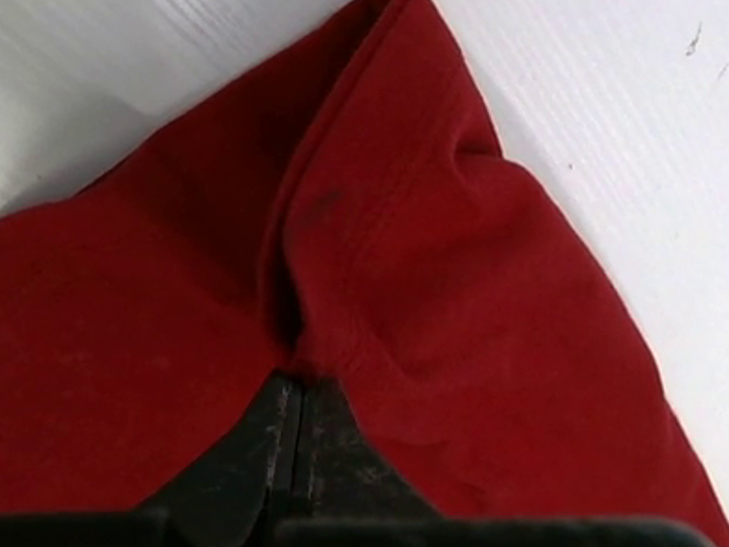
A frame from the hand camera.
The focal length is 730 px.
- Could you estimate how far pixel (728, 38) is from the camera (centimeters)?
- 26.7 cm
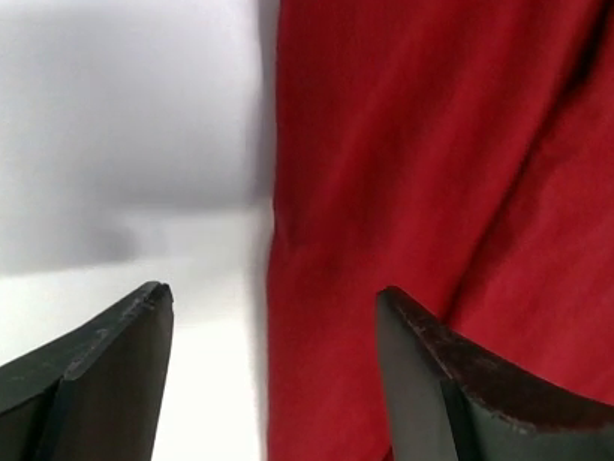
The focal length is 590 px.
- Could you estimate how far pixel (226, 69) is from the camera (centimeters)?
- 13.2 cm
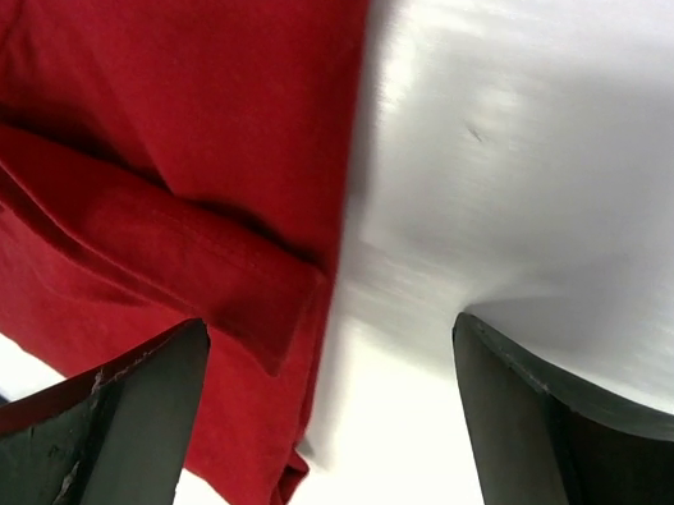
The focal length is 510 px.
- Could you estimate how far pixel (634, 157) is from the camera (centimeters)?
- 10.0 cm
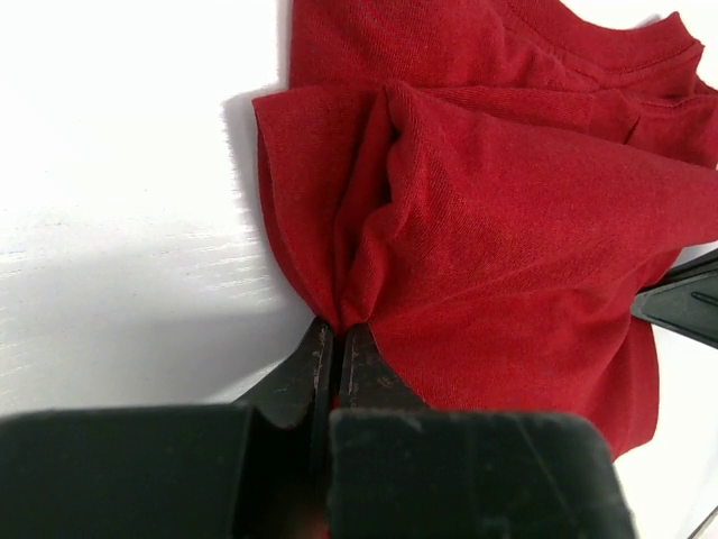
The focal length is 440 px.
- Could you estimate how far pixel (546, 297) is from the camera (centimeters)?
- 18.1 cm
